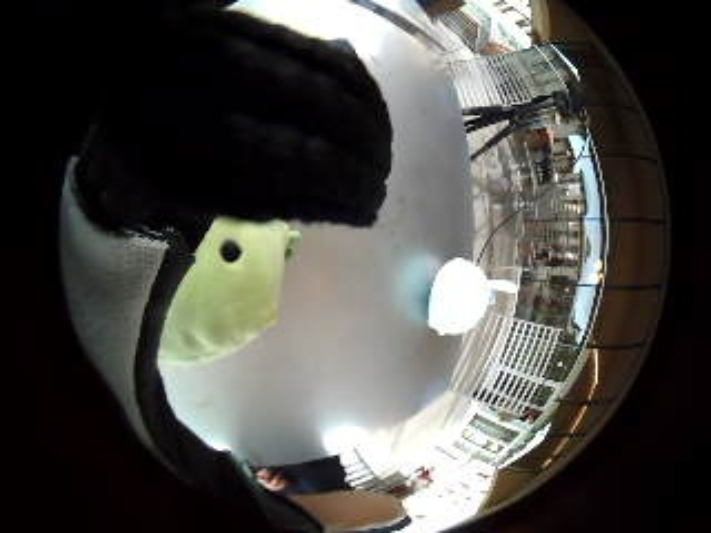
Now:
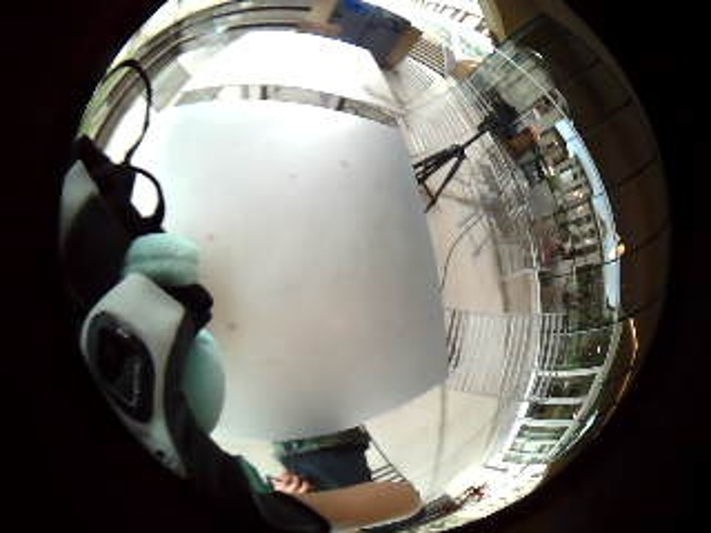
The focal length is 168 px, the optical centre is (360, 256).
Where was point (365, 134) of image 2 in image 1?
[407, 45]
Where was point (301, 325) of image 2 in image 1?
[244, 359]
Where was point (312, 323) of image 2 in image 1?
[268, 354]
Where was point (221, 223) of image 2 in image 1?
out of view
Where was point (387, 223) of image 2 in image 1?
[432, 164]
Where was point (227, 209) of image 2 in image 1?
out of view
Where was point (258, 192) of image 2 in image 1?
out of view
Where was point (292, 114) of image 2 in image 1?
out of view
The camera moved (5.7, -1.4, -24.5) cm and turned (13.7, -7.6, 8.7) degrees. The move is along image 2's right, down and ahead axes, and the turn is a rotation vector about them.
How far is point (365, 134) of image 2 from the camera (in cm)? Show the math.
In image 1: (407, 45)
Lens distortion: too large to triangulate
Depth by eye ≈ 55.4 cm
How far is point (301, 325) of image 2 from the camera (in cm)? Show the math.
In image 1: (244, 359)
Lens distortion: too large to triangulate
Depth by eye ≈ 35.2 cm
